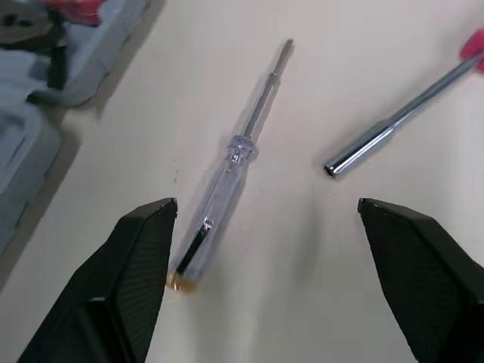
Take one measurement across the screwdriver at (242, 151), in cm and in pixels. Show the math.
True size: about 12.7 cm
Edges: (176, 290), (291, 50)
Size in the image = sqrt((291 - 176)^2 + (290 - 50)^2) = 266 px
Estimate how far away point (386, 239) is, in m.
0.08
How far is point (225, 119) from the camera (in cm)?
14.1
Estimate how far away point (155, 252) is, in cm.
8.0
